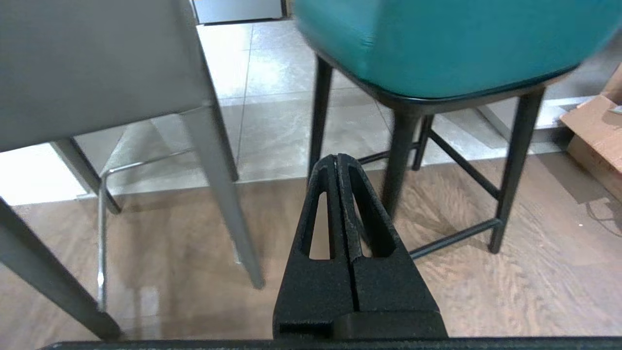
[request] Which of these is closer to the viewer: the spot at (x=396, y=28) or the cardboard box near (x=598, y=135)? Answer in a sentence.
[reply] Between the cardboard box near (x=598, y=135) and the spot at (x=396, y=28), the nearer to the camera turns out to be the spot at (x=396, y=28).
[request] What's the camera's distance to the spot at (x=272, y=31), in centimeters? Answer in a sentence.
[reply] The distance between the lens and the spot at (x=272, y=31) is 210.8 cm.
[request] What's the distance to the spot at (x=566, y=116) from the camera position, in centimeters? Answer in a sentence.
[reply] The distance between the lens and the spot at (x=566, y=116) is 100.6 cm.
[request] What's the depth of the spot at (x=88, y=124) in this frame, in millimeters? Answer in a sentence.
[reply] From the viewpoint of this photo, the spot at (x=88, y=124) is 394 mm away.
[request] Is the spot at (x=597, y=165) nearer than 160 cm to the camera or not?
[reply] yes
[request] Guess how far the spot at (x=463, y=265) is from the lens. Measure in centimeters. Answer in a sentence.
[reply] The estimated depth of the spot at (x=463, y=265) from the camera is 81.8 cm.
